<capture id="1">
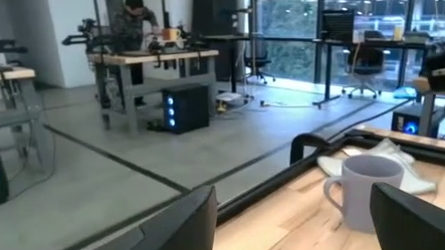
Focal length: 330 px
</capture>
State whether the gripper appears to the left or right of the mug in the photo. left
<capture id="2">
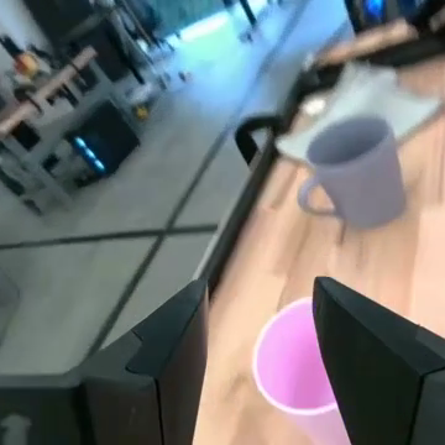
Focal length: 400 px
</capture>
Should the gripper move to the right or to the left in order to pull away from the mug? left
